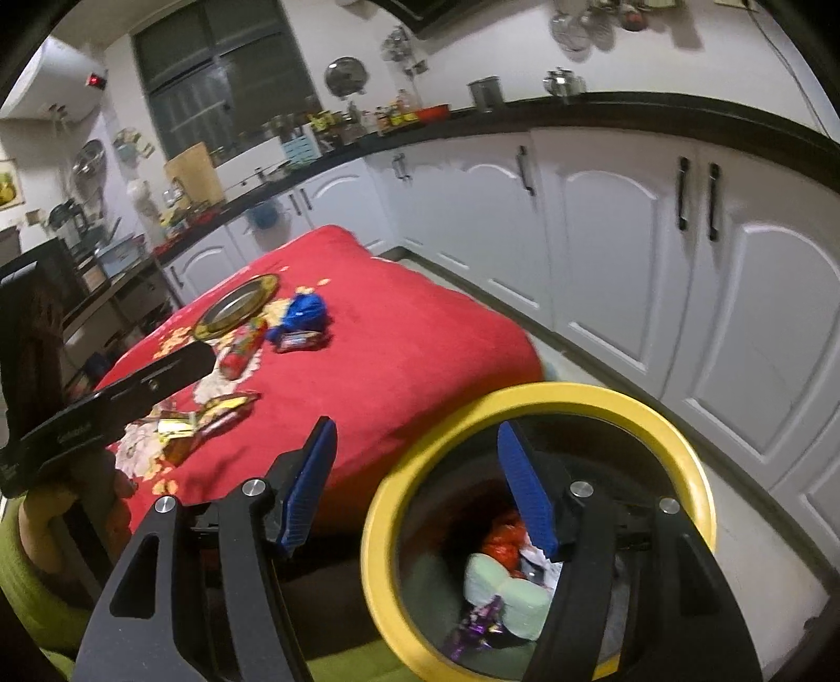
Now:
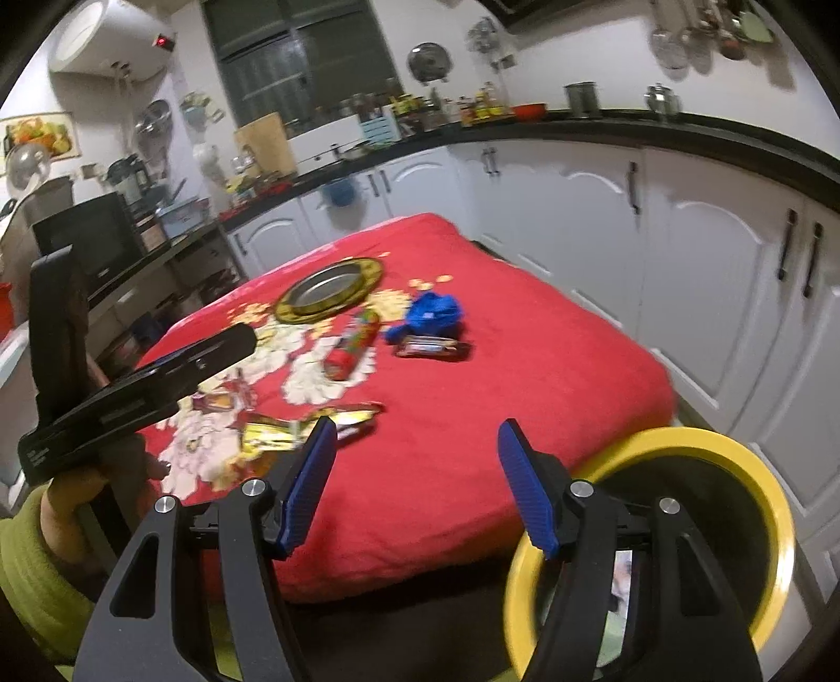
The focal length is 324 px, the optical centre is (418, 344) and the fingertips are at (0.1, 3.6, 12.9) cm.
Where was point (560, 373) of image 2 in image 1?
[400, 346]
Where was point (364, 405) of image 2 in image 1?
[242, 393]
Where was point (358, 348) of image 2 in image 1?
[247, 351]
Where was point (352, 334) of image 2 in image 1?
[242, 339]
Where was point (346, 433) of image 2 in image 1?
[228, 417]
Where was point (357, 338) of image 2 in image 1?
[246, 342]
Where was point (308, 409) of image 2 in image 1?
[206, 403]
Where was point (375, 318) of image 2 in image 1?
[263, 324]
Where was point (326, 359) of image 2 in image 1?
[222, 362]
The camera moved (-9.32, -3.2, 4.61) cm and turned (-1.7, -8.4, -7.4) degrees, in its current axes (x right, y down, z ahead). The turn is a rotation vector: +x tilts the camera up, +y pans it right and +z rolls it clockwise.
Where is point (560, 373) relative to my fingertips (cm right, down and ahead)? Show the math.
Same point in image 1: (400, 346)
Lens distortion: too large to triangulate
Estimated depth ≈ 25.6 cm
Right of the camera ≈ 12.1 cm
Down from the camera ≈ 2.4 cm
Offset = (right, down, depth) - fingertips = (12.1, 2.4, 25.6) - (0.1, 3.6, 12.9) = (12.0, -1.2, 12.7) cm
Would the fingertips close on that exact spot? no
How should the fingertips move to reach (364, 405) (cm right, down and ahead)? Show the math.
Same point in image 1: (242, 393)
Lens distortion: too large to triangulate
Estimated depth ≈ 27.2 cm
Right of the camera = (x - centre x) × depth / focal length = (364 - 418) × 27.2 / 324 = -4.5 cm
Down from the camera = (y - centre y) × depth / focal length = (405 - 344) × 27.2 / 324 = 5.1 cm
Offset = (right, down, depth) - fingertips = (-4.5, 5.1, 27.2) - (0.1, 3.6, 12.9) = (-4.6, 1.5, 14.3) cm
Would the fingertips close on that exact spot? no
